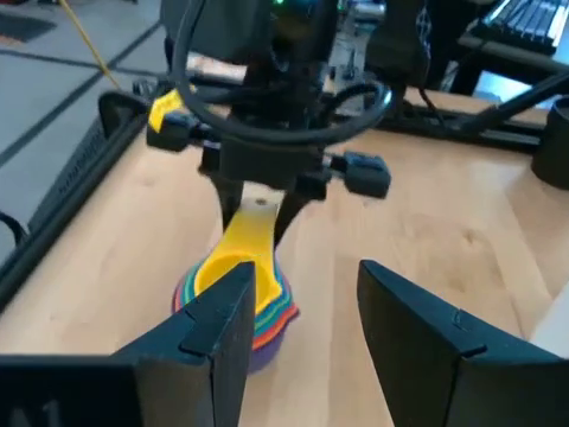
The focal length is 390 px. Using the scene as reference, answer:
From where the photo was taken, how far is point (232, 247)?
0.28 meters

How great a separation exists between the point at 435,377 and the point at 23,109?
255.2 centimetres

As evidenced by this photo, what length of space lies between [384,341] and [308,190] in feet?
0.66

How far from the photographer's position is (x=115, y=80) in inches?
93.99

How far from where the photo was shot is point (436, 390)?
0.07 metres

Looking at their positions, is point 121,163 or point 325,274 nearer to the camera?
point 325,274

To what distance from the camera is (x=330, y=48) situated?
0.837 feet

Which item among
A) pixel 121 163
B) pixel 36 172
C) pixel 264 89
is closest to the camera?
pixel 264 89

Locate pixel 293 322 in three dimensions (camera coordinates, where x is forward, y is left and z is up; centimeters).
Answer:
(36.3, -0.8, -10.3)

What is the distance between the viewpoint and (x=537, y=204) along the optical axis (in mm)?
534

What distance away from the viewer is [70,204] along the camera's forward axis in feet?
1.39

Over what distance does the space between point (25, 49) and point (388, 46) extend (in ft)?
9.71

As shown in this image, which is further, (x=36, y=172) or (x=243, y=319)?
(x=36, y=172)

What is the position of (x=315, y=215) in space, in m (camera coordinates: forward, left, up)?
(0.473, -0.038, -0.002)

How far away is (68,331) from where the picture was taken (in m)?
0.33

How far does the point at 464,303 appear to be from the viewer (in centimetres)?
40.0

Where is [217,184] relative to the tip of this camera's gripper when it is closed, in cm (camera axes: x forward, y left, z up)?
(18.6, 5.9, 4.2)

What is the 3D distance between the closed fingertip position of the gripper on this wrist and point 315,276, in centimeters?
30.0

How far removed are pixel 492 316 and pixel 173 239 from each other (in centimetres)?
34.4

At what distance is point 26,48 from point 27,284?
9.840 ft

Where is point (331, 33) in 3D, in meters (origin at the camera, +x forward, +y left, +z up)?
(0.249, -0.030, 0.116)

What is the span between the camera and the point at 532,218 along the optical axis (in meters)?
0.51

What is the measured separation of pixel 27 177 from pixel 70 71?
1.08 metres

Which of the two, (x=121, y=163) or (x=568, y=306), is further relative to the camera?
(x=121, y=163)

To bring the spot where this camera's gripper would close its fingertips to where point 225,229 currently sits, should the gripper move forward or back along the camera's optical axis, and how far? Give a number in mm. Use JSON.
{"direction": "forward", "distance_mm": 212}

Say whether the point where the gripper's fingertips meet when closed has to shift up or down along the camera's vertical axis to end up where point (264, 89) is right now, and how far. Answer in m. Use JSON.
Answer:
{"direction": "up", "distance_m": 0.100}

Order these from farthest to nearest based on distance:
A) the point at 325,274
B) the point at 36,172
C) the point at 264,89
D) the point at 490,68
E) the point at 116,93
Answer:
the point at 36,172
the point at 490,68
the point at 116,93
the point at 325,274
the point at 264,89
